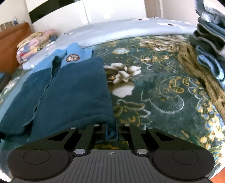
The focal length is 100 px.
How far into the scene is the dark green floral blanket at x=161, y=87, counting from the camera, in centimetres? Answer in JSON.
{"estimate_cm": 21.1}

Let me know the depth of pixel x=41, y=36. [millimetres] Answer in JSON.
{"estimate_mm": 918}

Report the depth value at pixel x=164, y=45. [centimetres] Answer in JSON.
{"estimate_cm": 38.1}

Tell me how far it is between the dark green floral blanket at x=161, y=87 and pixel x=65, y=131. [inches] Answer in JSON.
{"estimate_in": 8.1}

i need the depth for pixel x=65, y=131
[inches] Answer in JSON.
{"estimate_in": 3.0}

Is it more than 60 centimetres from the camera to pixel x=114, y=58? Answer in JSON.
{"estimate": false}

